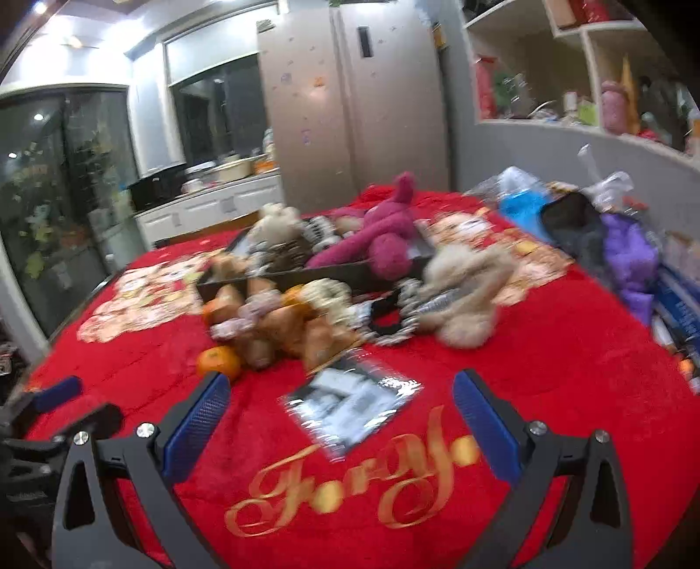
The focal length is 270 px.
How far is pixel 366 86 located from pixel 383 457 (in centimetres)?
141.9

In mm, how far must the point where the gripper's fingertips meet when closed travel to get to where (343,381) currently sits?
79

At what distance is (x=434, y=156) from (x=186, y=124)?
2128 millimetres

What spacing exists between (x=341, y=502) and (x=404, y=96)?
4.812 feet

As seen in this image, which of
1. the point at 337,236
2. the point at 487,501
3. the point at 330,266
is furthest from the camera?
the point at 337,236

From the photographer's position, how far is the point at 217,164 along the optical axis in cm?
192.0

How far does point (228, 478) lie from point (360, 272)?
23.9 cm

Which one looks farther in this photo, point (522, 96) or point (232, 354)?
point (522, 96)

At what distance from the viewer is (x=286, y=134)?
1.16 metres

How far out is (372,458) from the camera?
0.15 meters

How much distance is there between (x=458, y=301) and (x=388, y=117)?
4.129 feet

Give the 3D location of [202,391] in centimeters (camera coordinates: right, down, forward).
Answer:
(-5.4, 3.8, 8.8)

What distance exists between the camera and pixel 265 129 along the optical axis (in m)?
1.83

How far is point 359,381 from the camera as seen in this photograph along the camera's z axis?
199 mm

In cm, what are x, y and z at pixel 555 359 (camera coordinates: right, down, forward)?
(19.0, 5.9, 17.9)

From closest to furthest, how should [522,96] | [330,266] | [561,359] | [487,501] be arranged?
[487,501] < [561,359] < [330,266] < [522,96]

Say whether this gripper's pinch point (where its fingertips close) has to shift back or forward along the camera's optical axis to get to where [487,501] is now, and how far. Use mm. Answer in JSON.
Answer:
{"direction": "back", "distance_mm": 25}

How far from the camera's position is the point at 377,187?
0.64 metres

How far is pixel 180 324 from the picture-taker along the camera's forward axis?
30.9 centimetres

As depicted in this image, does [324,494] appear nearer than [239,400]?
Yes

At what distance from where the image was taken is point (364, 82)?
1012 millimetres

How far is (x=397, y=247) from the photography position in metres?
0.25

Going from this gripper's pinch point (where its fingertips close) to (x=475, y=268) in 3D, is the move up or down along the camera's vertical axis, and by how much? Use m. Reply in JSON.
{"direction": "up", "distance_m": 0.058}

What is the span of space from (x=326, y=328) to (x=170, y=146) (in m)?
2.50

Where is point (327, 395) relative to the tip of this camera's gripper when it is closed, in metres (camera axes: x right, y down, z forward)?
(-0.012, 0.041, 0.064)

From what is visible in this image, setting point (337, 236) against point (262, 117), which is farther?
point (262, 117)

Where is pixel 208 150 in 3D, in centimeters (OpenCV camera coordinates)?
(-119.2, -126.1, 192.7)
